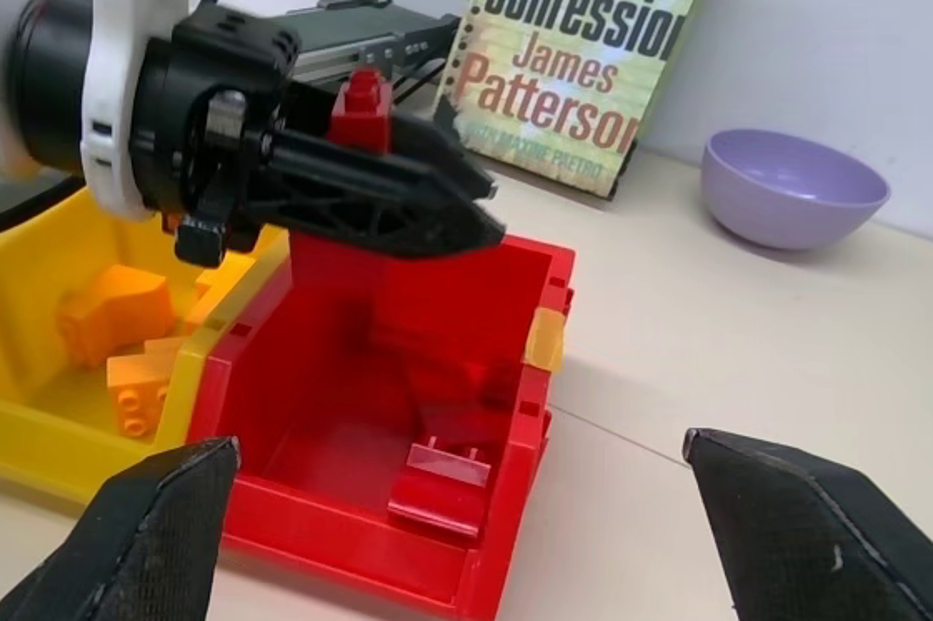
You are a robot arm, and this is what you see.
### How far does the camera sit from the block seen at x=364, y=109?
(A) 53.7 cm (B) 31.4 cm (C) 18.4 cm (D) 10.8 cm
(C)

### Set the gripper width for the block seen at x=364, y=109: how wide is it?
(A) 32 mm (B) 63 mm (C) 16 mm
(C)

